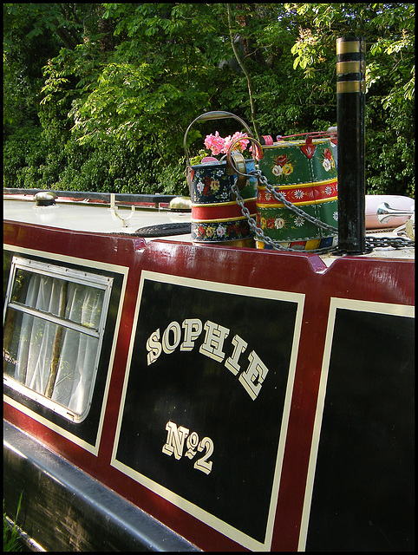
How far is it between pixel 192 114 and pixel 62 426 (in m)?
9.00

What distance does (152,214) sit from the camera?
3.94m

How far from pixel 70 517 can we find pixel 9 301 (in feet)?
3.94

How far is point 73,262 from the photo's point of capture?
2.77m

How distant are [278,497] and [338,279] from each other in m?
0.67

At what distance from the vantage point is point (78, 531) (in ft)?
8.02

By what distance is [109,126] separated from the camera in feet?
37.6

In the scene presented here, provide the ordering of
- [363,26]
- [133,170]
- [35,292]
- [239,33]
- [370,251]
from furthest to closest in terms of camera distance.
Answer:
1. [133,170]
2. [239,33]
3. [363,26]
4. [35,292]
5. [370,251]

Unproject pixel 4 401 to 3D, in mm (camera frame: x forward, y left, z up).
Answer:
(3189, 1095, -663)

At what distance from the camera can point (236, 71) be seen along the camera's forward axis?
11523 millimetres

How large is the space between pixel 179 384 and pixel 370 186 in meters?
7.89

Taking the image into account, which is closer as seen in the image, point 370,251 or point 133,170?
point 370,251

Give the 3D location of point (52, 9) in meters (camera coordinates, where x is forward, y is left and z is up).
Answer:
(14.20, 3.74, 6.41)

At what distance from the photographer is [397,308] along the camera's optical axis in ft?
5.14

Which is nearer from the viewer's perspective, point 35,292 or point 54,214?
point 35,292

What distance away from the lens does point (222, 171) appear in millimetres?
2137

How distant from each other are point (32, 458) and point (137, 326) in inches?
37.3

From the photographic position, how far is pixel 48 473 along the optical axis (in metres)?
2.67

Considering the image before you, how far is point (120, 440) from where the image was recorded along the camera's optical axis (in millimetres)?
2400

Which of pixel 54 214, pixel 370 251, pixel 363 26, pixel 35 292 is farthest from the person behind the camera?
pixel 363 26

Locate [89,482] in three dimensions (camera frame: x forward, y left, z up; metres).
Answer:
(2.50, 0.50, -0.86)

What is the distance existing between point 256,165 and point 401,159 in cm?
735

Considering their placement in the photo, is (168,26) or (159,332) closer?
(159,332)
